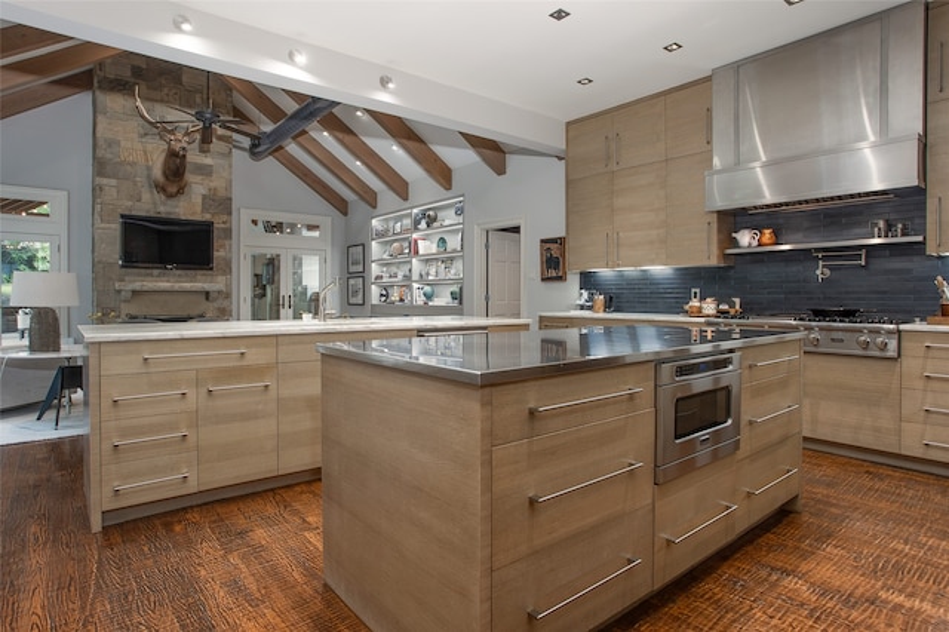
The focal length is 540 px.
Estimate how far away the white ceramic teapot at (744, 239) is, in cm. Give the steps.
Endpoints: (731, 236), (760, 236)
True span ≈ 23.9 cm
Span in the image = 760 - 731 = 29 px
Depth = focal length * true span / span in the image = 540 * 23.9 / 29 = 445.0 cm
